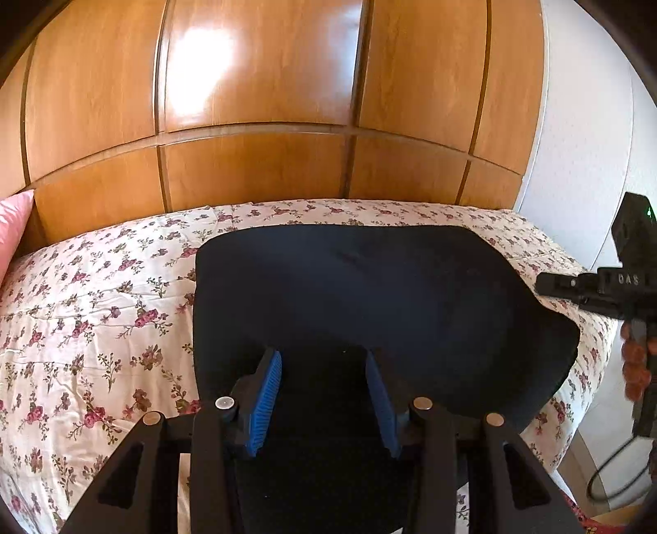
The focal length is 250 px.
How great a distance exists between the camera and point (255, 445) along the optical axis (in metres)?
0.06

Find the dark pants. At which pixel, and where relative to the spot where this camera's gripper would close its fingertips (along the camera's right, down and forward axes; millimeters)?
(369, 296), offset (29, -26, 28)

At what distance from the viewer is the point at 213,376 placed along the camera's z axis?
11.8 centimetres

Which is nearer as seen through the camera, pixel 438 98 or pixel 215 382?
pixel 215 382

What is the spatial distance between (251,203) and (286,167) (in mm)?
108

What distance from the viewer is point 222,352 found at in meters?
0.13

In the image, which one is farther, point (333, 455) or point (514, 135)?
point (514, 135)

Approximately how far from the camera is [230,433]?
6.2 centimetres

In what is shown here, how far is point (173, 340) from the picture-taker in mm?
196

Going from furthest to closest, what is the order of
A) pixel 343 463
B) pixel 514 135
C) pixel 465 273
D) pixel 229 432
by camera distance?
pixel 514 135 → pixel 465 273 → pixel 343 463 → pixel 229 432

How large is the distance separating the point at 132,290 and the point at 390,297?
11.37 inches

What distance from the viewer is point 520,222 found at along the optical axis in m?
0.62

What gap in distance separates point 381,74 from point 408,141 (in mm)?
181

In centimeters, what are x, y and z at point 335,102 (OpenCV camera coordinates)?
(2.2, -36.3, 41.1)

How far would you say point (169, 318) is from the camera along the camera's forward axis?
216mm

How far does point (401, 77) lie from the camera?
0.40 metres

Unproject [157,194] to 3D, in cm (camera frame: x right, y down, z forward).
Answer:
(-34.3, -18.1, 41.1)

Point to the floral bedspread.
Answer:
(95, 311)

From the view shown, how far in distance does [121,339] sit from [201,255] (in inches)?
5.14
